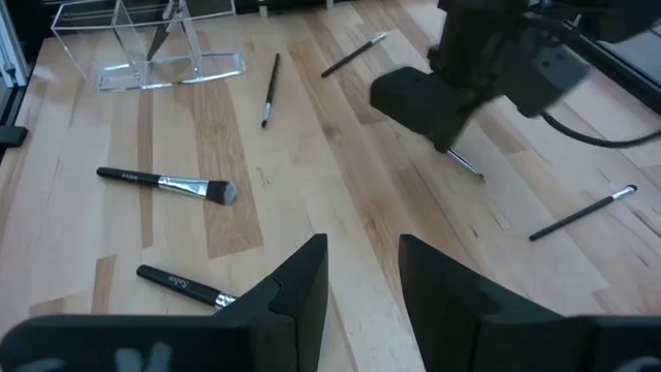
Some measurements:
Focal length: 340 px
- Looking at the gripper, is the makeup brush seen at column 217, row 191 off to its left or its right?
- Left, no doubt.
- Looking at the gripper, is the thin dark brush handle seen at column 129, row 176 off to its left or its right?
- Left, no doubt.
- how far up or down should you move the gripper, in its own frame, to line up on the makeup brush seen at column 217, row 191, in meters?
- The gripper should go 0.054 meters down.
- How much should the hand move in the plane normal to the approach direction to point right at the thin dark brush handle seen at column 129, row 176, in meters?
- Go 0.200 meters left and 0.044 meters down.
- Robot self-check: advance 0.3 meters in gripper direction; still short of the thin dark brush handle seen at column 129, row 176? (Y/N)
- N.
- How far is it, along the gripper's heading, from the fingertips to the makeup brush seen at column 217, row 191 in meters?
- Roughly 0.186 meters ahead of the tips.
